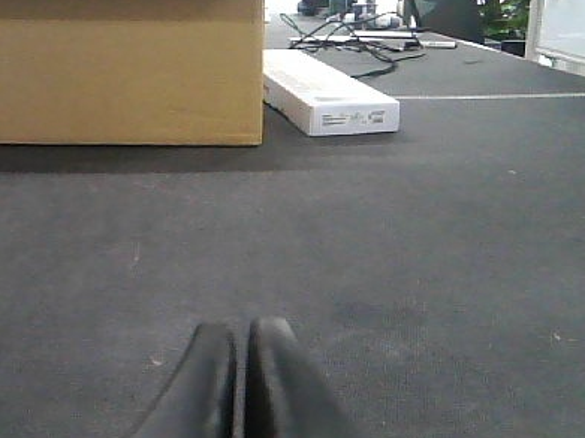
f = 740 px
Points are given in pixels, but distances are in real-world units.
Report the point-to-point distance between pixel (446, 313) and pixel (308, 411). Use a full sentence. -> The distance of pixel (446, 313) from pixel (308, 411) is about 49.0 centimeters.
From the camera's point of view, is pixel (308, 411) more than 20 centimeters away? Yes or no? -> No
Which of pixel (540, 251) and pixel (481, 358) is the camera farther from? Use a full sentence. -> Checking pixel (540, 251) against pixel (481, 358), the farther from the camera turns out to be pixel (540, 251).
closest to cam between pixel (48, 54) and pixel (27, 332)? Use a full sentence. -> Weighing pixel (48, 54) against pixel (27, 332) for camera distance, the nearer is pixel (27, 332).
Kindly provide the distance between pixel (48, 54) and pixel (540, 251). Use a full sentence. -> The direct distance between pixel (48, 54) and pixel (540, 251) works out to 63.1 centimeters.
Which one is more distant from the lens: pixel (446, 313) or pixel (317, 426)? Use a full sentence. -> Of pixel (446, 313) and pixel (317, 426), the more remote from the camera is pixel (446, 313).
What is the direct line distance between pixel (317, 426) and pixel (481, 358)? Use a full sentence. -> Pixel (317, 426) and pixel (481, 358) are 44.0 centimeters apart.
